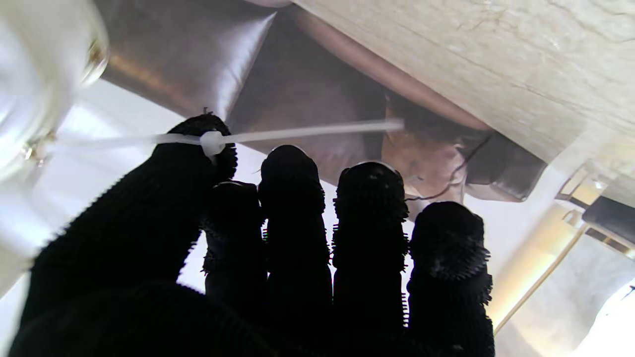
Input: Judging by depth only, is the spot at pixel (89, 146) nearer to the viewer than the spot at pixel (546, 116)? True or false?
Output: false
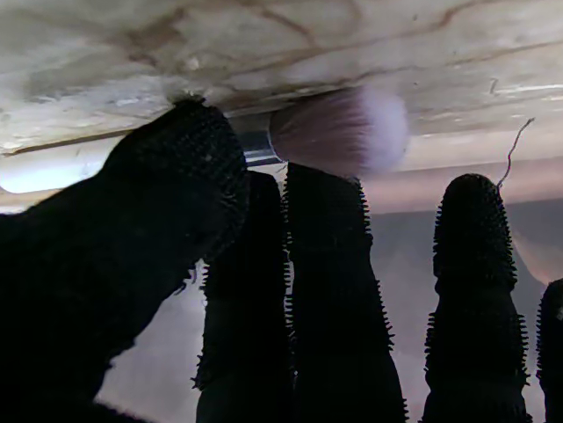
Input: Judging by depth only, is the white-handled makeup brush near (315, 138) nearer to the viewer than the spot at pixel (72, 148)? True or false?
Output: true
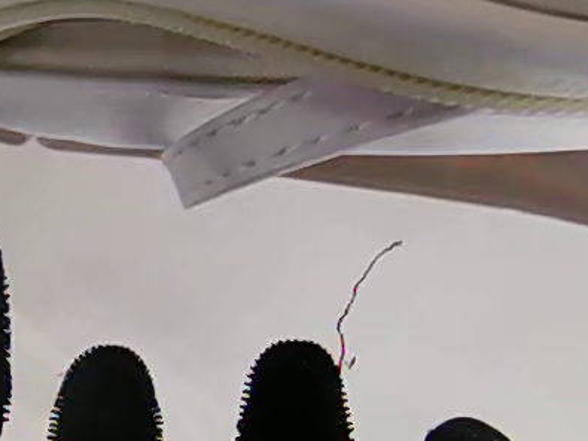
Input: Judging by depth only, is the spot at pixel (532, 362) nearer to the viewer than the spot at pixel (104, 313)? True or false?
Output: true
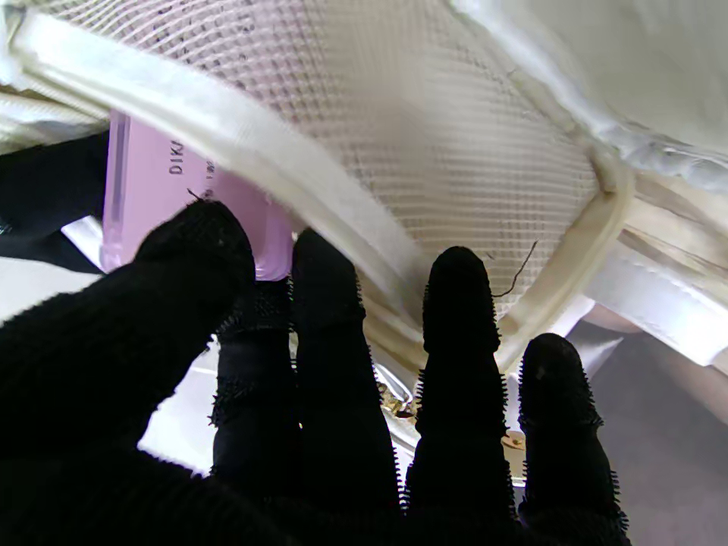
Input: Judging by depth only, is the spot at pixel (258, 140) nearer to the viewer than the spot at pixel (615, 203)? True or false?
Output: true
